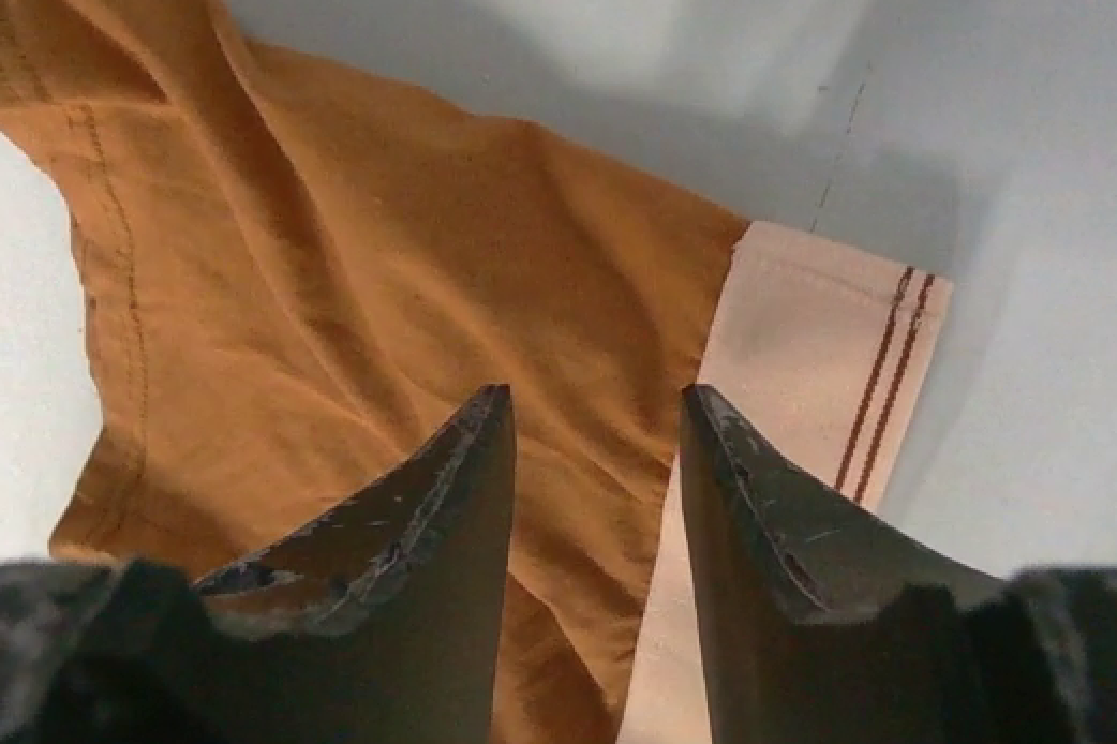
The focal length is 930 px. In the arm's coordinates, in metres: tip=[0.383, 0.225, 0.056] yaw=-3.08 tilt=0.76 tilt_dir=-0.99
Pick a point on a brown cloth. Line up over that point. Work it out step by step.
Brown cloth: pixel (361, 249)
Going straight down, the gripper lands at: (641, 368)
Offset right in the picture ≈ -0.056 m
Offset up in the picture ≈ 0.018 m
Picture right, in the arm's axes = (cos(yaw), sin(yaw)) = (cos(-3.08), sin(-3.08)) = (-0.998, -0.062)
Picture up, in the arm's axes = (-sin(yaw), cos(yaw)) = (0.062, -0.998)
Move = offset right · picture right + offset up · picture up = -0.056 · (-0.998, -0.062) + 0.018 · (0.062, -0.998) = (0.057, -0.014) m
Target = tip + move = (0.383, 0.225) + (0.057, -0.014) = (0.440, 0.211) m
Distance to move = √(0.057² + (-0.014)²) = 0.059 m
Already lined up (within 0.02 m)? 0.059 ≥ 0.02, so no
